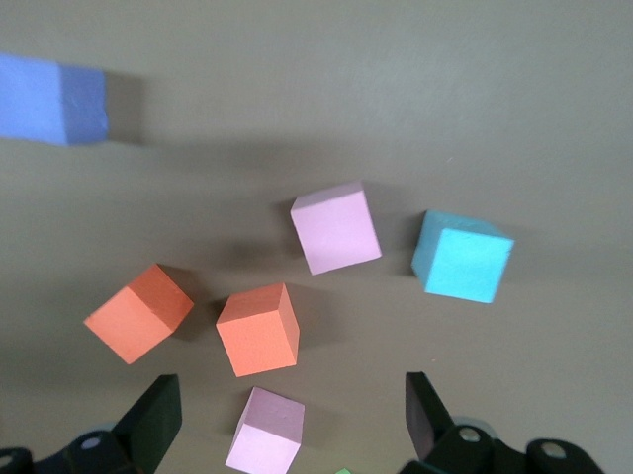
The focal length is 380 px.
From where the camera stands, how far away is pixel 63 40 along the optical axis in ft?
1.096

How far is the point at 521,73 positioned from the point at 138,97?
33.8 cm

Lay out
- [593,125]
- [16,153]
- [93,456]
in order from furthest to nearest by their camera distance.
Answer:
[16,153] → [593,125] → [93,456]

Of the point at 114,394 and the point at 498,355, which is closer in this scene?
the point at 498,355

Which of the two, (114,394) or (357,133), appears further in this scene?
(114,394)

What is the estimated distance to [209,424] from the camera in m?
0.454

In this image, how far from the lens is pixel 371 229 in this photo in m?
0.313

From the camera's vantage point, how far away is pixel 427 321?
1.313 ft

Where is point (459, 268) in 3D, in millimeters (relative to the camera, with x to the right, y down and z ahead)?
(116, 24, 315)

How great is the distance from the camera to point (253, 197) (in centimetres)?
36.9

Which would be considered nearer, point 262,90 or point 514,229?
point 262,90

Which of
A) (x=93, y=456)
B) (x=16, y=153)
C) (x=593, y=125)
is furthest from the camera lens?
(x=16, y=153)

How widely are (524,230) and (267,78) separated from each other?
27.9 cm

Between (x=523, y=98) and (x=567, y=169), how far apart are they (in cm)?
7.8

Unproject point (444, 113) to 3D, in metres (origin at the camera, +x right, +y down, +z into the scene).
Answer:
(0.112, -0.112, 0.338)

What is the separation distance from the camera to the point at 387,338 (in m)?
0.408

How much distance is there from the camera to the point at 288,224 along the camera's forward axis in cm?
37.6

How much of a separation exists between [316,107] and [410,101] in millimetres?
83

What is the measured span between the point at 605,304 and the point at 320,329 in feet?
0.958

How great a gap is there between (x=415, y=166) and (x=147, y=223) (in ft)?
0.876

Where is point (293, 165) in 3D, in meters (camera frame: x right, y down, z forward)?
(-0.024, -0.069, 0.358)

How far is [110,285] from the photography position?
1.325 ft

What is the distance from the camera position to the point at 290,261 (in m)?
0.387
